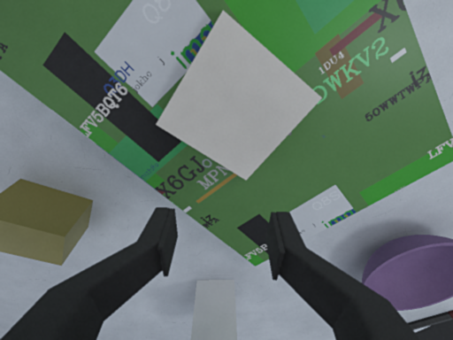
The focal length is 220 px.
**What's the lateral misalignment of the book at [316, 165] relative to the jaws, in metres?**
0.057 m to the right, approximately.

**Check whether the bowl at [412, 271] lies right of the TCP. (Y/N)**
Y.

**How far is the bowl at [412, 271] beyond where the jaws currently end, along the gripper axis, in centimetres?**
Something like 5.8 cm.

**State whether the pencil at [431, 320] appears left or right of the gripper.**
Confirmed: right.

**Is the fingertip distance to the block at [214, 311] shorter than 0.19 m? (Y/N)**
Y.

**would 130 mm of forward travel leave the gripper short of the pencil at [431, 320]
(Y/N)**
N.

